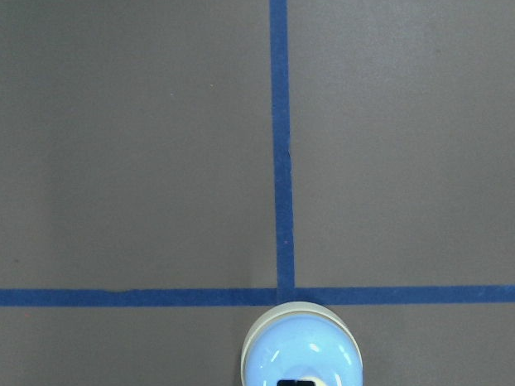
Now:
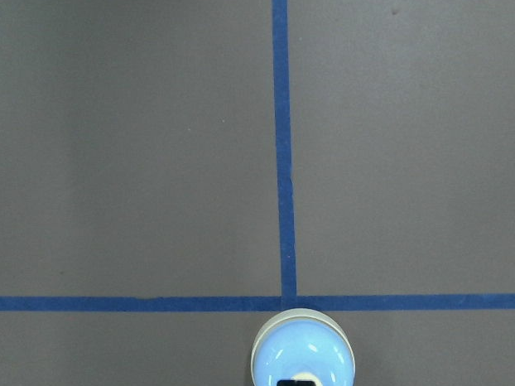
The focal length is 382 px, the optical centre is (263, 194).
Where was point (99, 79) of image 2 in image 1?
[66, 33]
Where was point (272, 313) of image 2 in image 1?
[266, 307]
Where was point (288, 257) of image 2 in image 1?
[285, 242]
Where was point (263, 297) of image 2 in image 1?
[256, 289]
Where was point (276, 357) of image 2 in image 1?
[272, 359]
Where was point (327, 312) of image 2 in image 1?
[329, 306]
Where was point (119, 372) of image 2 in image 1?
[85, 378]
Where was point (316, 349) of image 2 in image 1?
[319, 350]
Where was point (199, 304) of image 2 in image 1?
[180, 297]
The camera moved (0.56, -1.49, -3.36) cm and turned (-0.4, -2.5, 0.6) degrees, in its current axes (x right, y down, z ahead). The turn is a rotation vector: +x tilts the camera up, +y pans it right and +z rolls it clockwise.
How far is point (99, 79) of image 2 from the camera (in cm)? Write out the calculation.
In image 1: (66, 33)
Lens distortion: small
With the camera's turn undone = (66, 33) rotated by (0.4, 2.5, -0.6) degrees = (84, 35)
Disparity in y = 35 − 79 = -44 px
Pixels from centre = 35 − 194 = -159 px
Depth = (focal length × move down − pixels from centre × move ahead) / disparity = (382 × (-1.49) − (-159) × (-3.36)) / (-44) = (-569.18 − 534.24) / (-44) = -1103.42 / (-44) = 25.1 cm
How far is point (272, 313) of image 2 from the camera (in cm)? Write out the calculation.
In image 1: (266, 307)
Lens distortion: small
With the camera's turn undone = (266, 307) rotated by (0.4, 2.5, -0.6) degrees = (284, 304)
Disparity in x = 284 − 272 = 12 px
Pixels from centre = 284 − 263 = 21 px
Depth = (focal length × move right − pixels from centre × move ahead) / disparity = (382 × 0.56 − 21 × (-3.36)) / 12 = (213.92 − (-70.56)) / 12 = 284.48 / 12 = 23.7 cm
